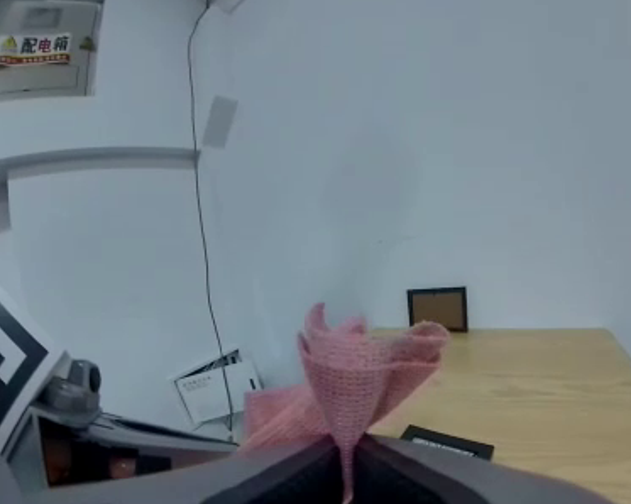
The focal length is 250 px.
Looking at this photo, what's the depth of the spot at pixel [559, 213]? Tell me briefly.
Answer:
The spot at pixel [559, 213] sits 39.5 centimetres from the camera.
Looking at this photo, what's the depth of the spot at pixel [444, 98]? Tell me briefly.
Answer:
The spot at pixel [444, 98] sits 52.6 centimetres from the camera.
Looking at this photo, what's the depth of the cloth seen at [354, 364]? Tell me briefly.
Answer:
The cloth seen at [354, 364] sits 8.3 centimetres from the camera.
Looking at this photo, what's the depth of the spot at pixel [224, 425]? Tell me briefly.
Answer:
The spot at pixel [224, 425] sits 83.3 centimetres from the camera.
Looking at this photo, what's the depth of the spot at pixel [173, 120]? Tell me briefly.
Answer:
The spot at pixel [173, 120] sits 92.7 centimetres from the camera.
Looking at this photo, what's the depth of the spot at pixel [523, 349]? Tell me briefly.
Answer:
The spot at pixel [523, 349] sits 37.5 centimetres from the camera.
